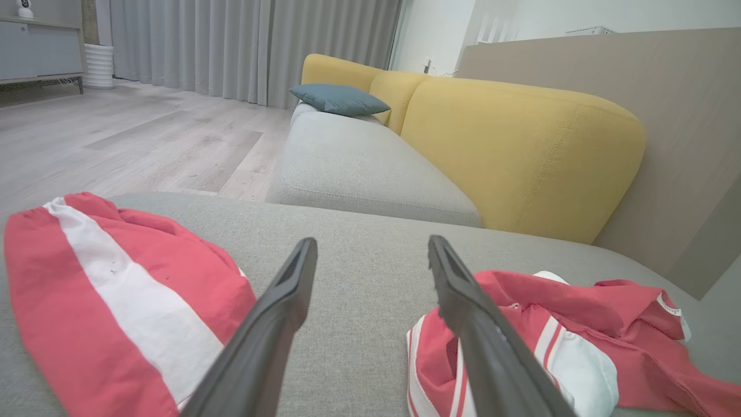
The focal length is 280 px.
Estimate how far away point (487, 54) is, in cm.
146.3
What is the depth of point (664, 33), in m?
0.680
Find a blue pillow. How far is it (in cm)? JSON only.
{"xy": [343, 100], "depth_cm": 162.9}
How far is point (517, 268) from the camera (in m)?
0.417
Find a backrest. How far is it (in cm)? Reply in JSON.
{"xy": [536, 148], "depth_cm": 67.3}
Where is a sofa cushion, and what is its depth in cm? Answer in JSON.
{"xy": [351, 169], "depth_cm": 73.4}
